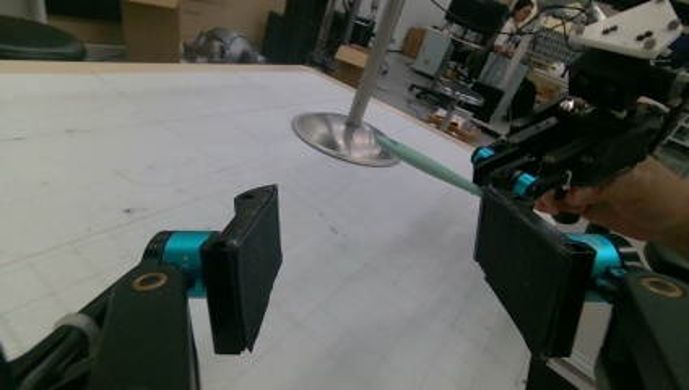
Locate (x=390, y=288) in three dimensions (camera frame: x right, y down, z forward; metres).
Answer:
(0.033, 0.066, 0.249)

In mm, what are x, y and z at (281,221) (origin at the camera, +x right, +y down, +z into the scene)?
(-49, 21, 275)

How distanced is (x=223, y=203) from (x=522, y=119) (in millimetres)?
240

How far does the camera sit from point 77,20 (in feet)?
6.961

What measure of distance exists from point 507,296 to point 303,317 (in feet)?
0.466

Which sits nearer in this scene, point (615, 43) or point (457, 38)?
point (615, 43)

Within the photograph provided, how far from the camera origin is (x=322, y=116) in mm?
482

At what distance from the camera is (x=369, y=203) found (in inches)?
13.32

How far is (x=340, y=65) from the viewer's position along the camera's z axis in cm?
303.3

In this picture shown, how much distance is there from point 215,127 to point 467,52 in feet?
14.340

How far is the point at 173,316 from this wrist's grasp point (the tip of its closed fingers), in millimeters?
69

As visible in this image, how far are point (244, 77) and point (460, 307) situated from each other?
1.522 feet

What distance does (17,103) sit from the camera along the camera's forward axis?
302 millimetres

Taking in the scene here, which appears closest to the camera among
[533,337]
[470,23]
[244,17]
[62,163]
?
[533,337]

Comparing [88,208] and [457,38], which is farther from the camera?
[457,38]

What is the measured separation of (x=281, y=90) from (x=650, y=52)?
449 millimetres

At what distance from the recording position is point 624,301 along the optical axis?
0.200 ft

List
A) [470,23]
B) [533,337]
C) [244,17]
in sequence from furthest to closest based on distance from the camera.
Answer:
[470,23] → [244,17] → [533,337]

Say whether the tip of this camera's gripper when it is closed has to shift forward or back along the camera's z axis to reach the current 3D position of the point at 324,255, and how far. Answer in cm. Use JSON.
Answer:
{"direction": "forward", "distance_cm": 14.2}

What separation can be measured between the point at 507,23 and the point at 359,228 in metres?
4.200

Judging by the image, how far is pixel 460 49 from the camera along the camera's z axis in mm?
4182

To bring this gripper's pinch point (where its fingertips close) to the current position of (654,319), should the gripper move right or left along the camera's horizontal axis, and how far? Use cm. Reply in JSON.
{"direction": "right", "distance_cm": 3.8}

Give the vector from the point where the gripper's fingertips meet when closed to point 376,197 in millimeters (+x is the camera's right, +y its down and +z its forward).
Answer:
(22, -5, 241)

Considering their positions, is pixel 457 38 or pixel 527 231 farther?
pixel 457 38

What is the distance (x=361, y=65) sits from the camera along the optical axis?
2.919 metres

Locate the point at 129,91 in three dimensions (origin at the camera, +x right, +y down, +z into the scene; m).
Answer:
(-0.238, -0.114, 0.387)

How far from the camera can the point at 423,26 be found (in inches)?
180.10
